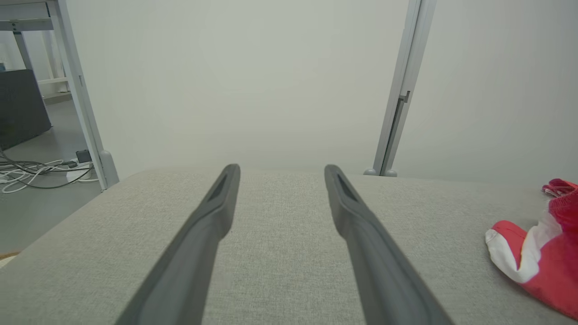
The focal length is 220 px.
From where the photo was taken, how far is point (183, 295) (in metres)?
0.055

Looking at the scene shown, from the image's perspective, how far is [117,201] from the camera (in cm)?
35.6

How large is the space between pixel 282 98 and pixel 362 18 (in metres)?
0.305

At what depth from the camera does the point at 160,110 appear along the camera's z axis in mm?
715

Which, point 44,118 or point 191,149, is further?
point 44,118

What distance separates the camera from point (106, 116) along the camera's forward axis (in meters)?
0.739

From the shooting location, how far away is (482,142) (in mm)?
685

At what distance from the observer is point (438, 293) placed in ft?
0.711

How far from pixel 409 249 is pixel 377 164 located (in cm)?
51.1

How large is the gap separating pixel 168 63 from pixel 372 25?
1.958 feet

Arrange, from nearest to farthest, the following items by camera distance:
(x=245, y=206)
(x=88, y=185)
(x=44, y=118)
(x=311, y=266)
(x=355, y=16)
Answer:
1. (x=311, y=266)
2. (x=245, y=206)
3. (x=355, y=16)
4. (x=88, y=185)
5. (x=44, y=118)

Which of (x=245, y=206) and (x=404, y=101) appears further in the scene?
(x=404, y=101)

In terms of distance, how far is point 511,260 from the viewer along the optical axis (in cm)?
22.0

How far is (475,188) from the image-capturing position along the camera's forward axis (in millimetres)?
421

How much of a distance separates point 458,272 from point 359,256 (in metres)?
0.260

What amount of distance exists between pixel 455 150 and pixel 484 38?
32.9 cm

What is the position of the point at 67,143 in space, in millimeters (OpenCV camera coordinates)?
(-1447, -93, 1366)

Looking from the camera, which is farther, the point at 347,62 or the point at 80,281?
the point at 347,62

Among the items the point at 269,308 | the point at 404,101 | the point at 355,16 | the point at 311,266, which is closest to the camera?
the point at 269,308

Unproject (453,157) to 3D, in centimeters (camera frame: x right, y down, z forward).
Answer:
(54.4, 0.0, 71.3)

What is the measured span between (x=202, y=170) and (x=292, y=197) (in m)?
0.216

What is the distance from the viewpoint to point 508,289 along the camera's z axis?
221 millimetres

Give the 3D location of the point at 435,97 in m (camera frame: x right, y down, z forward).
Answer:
(0.435, -0.179, 0.641)
